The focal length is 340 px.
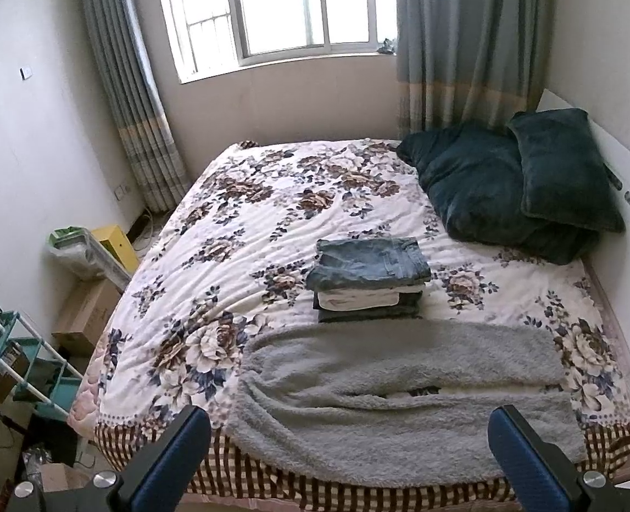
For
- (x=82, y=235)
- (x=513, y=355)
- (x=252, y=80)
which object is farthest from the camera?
(x=252, y=80)

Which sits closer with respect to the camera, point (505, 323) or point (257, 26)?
point (505, 323)

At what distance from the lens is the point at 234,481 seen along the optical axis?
64.2 cm

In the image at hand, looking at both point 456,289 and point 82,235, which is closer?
point 456,289

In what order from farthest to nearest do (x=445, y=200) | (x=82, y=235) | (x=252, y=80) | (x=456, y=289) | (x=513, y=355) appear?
(x=252, y=80), (x=82, y=235), (x=445, y=200), (x=456, y=289), (x=513, y=355)

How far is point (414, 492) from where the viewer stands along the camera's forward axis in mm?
550

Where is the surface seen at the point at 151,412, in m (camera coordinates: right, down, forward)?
(-0.462, 0.408, 0.777)

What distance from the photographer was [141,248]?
2196 millimetres

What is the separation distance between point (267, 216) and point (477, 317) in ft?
2.932

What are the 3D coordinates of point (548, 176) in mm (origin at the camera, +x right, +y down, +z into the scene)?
(783, -310, 932)

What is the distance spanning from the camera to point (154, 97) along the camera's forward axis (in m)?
1.877

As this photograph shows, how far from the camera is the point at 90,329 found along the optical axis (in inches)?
58.26

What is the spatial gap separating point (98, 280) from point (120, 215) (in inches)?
27.19

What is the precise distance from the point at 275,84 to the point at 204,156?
74.9 centimetres

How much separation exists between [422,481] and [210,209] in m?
1.376

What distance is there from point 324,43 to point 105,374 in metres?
1.972

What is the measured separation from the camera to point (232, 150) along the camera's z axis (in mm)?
1926

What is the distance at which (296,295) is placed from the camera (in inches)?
39.92

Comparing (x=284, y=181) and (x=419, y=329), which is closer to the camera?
(x=419, y=329)

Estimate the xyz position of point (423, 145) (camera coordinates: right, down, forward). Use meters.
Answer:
(0.498, -0.539, 1.493)

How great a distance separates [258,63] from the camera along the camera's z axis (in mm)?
1851

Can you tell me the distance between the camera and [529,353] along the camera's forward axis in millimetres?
733

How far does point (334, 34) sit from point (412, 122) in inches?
28.84
